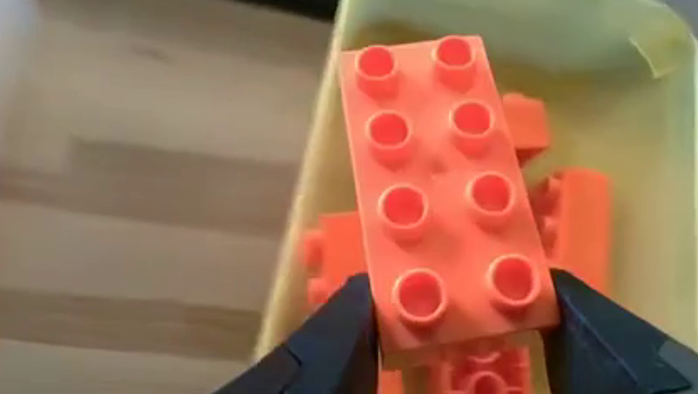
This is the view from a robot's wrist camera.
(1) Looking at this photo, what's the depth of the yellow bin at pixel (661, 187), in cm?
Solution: Around 18.8 cm
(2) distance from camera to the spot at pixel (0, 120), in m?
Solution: Around 0.204 m
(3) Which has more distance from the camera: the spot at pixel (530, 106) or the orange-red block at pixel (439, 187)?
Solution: The spot at pixel (530, 106)
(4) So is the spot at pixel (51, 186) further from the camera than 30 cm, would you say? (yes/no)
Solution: No
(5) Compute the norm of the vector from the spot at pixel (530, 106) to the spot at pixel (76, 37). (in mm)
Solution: Around 178 mm
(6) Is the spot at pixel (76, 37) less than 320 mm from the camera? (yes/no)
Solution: Yes
